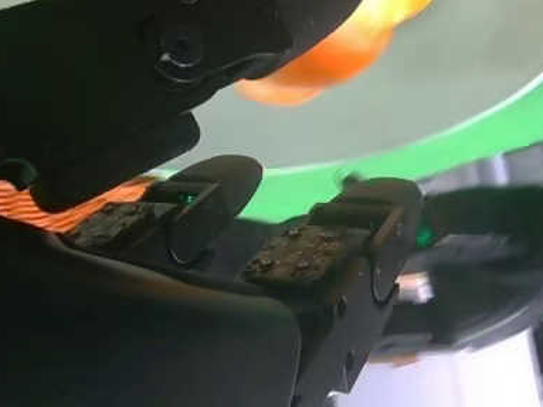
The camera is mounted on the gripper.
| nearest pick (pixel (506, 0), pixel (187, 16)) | Pixel (187, 16). |
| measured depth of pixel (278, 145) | 0.28 meters. |
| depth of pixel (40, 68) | 0.07 meters. |
